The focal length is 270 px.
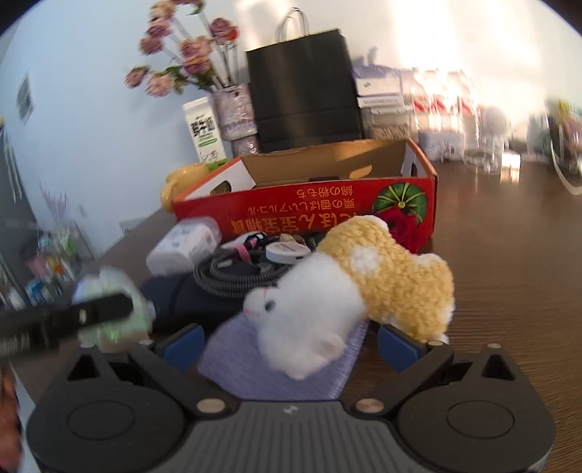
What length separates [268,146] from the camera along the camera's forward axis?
64.9 centimetres

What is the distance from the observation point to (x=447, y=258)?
9.36 inches

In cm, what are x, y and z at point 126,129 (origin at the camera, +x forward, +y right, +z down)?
(86.2, -68.5, -54.9)

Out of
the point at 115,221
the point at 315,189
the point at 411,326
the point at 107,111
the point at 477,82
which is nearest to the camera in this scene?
the point at 411,326

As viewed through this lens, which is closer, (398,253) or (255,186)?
(398,253)

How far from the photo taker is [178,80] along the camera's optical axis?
54.6 cm

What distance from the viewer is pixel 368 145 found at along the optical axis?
42.8cm

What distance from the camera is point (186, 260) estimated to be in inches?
10.80

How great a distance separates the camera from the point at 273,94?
0.568 meters

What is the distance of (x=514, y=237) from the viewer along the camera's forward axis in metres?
0.237

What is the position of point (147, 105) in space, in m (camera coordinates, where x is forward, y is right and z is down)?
(0.778, -0.537, -0.585)

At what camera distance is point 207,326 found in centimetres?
21.2

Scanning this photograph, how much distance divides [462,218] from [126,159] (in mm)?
1210

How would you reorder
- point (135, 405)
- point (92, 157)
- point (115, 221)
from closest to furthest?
point (135, 405)
point (92, 157)
point (115, 221)

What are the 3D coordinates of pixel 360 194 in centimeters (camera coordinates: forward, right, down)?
(26.2, 6.9, -6.9)

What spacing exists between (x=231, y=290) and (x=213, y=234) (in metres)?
0.135

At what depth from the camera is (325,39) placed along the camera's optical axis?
0.443 metres

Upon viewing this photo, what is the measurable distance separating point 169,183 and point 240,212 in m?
0.257

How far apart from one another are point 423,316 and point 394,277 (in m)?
0.031

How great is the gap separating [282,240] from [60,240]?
1696mm

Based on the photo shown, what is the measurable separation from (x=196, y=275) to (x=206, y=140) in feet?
1.770

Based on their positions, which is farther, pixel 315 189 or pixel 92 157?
pixel 92 157

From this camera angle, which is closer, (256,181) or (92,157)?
(256,181)
